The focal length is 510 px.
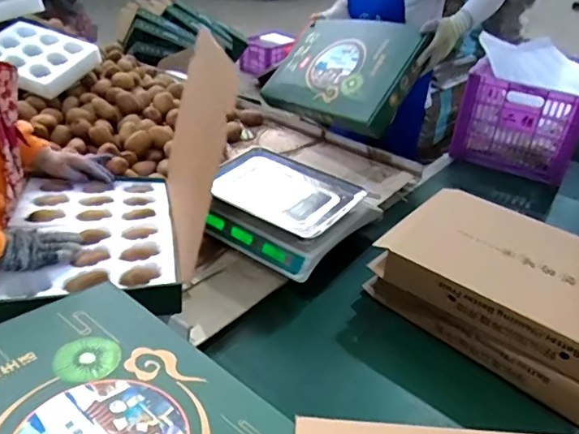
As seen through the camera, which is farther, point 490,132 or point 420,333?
point 490,132

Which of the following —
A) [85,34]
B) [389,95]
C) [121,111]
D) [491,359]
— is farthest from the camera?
[85,34]

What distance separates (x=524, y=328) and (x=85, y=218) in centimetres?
80.4

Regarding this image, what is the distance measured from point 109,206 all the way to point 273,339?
43.6 centimetres

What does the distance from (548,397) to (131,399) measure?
0.683m

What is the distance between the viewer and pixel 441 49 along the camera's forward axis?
130.5cm

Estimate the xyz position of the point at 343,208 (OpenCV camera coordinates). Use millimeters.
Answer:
(120, -18, 1126)

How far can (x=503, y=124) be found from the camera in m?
1.467

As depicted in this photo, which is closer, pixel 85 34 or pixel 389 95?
pixel 389 95

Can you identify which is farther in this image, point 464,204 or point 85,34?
point 85,34

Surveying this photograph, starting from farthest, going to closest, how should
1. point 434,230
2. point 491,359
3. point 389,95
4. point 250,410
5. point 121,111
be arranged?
point 121,111 → point 389,95 → point 434,230 → point 491,359 → point 250,410

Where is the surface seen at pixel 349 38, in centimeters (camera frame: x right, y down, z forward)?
(15.4, -45.9, 131.6)

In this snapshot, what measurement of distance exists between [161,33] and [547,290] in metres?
2.342

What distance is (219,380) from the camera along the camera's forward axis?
1.687ft

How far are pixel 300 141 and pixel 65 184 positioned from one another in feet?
2.220

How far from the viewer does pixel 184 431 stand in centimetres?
45.1

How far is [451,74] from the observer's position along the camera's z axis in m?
2.560

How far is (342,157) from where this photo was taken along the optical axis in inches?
55.92

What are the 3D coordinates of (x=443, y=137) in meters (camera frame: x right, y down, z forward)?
(0.832, -0.429, 2.761)

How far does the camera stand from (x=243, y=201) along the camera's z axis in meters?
1.042

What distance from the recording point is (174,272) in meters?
0.884

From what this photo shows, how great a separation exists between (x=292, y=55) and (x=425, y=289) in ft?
2.728

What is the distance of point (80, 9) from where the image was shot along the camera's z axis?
2.046m
